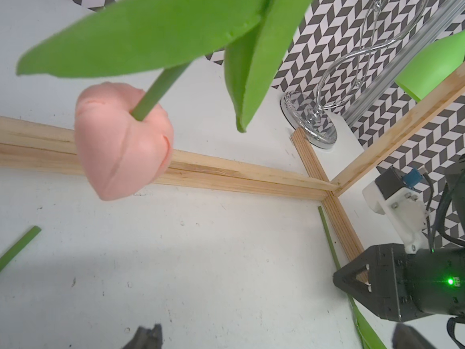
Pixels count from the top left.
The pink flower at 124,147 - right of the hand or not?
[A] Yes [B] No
[B] No

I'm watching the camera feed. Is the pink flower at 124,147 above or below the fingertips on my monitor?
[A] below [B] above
[B] above

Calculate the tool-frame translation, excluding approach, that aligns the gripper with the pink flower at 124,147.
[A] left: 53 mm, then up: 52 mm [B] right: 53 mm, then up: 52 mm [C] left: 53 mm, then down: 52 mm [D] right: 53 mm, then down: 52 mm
[A] left: 53 mm, then up: 52 mm

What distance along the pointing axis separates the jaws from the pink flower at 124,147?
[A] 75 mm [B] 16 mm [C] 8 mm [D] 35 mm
[D] 35 mm

